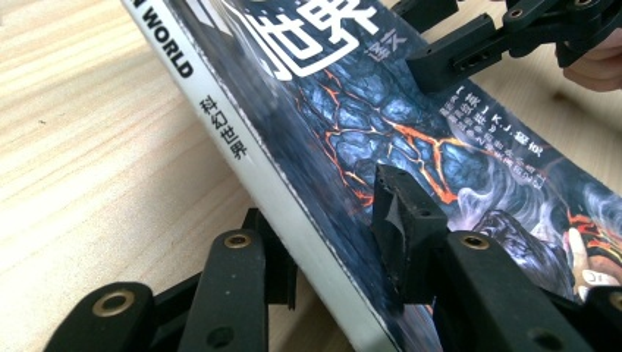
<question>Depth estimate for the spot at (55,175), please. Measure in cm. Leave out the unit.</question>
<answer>11.0</answer>
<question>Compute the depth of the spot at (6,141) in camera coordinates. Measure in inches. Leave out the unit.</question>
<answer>4.4</answer>
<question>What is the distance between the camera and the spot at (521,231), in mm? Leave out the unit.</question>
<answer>137</answer>
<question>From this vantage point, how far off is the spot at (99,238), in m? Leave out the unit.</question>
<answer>0.103</answer>
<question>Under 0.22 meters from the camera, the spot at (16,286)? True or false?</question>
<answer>True.</answer>
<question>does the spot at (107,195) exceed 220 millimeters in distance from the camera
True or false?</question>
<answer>False.</answer>
